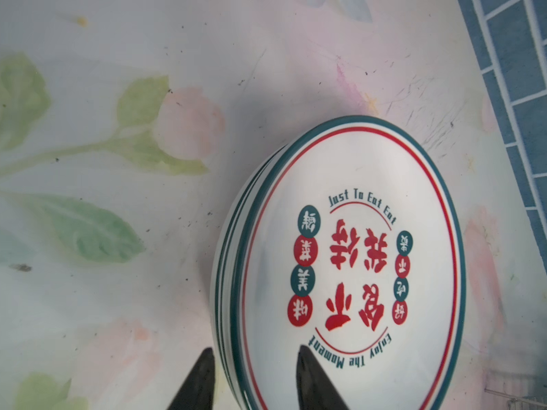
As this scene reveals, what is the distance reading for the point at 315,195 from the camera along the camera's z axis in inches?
5.80

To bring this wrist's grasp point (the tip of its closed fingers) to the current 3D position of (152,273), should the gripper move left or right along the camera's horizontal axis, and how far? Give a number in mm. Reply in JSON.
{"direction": "left", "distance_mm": 60}

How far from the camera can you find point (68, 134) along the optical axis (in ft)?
0.361

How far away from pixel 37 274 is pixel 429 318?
0.260 metres

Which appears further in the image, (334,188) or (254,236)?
(334,188)

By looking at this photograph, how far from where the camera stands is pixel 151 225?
12.5cm

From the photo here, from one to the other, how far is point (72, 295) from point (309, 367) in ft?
0.379

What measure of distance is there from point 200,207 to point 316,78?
143 mm

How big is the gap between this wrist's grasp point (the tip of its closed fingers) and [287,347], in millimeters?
40

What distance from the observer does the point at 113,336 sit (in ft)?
0.359

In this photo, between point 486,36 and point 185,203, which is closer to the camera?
point 185,203

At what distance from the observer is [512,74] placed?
0.380 m

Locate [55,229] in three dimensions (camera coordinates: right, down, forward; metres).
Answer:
(-0.106, 0.011, 0.103)

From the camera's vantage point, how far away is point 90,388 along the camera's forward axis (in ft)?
0.333

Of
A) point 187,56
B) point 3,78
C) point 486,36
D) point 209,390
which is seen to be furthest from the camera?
point 486,36

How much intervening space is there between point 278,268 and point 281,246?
1.1 centimetres

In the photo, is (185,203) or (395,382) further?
(395,382)

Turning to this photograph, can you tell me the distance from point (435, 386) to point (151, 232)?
0.744 ft

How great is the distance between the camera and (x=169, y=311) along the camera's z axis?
124mm

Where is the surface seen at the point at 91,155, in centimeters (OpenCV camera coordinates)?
(-9.5, -2.4, 11.4)

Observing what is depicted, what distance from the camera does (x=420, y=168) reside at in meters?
0.187

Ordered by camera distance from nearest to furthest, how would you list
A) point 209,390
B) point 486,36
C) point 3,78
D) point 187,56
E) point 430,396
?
point 209,390, point 3,78, point 187,56, point 430,396, point 486,36

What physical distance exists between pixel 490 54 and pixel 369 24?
0.855ft

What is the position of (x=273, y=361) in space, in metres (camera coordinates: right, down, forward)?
(0.000, 0.076, 0.114)

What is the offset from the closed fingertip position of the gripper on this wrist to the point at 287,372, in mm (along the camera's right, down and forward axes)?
(16, 26, 30)

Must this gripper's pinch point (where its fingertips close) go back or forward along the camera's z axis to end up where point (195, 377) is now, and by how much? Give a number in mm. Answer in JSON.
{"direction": "back", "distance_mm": 18}

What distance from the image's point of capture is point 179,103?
0.141 metres
